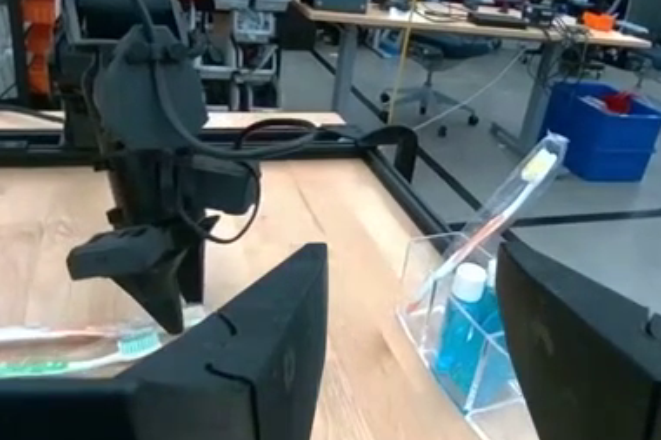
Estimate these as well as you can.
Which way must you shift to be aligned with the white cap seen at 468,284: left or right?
Right

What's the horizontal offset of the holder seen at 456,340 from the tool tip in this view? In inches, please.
Right by 2.5 inches

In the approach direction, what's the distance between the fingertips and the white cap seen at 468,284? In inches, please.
10.5 inches

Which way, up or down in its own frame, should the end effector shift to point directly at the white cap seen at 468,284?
Down

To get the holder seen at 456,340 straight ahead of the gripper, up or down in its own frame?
Down

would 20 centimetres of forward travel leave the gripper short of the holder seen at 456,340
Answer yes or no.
Yes

